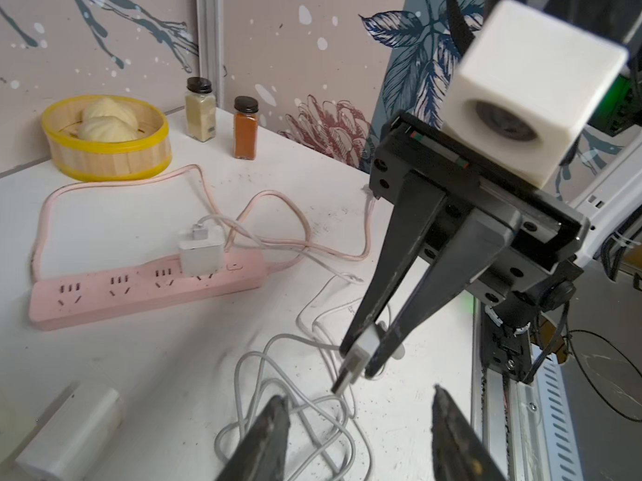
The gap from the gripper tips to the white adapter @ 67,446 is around 25.9 cm.
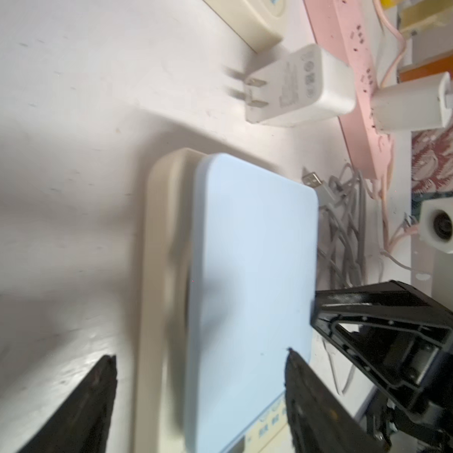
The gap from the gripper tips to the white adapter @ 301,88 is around 14.9 cm.
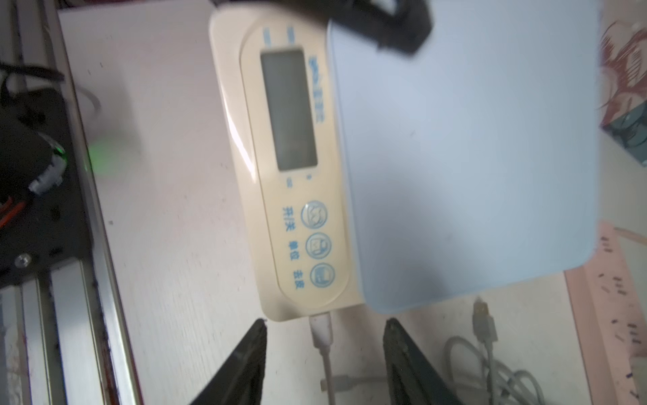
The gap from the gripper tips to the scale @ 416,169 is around 7.6 cm.
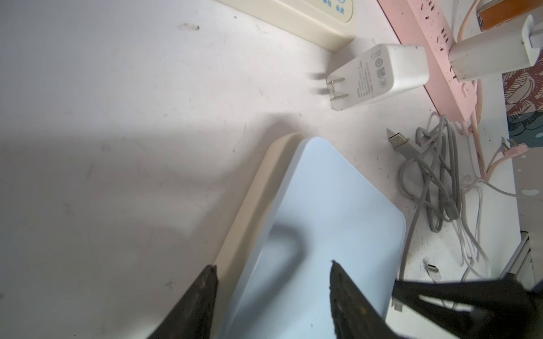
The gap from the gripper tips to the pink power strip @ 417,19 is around 28.1 cm.
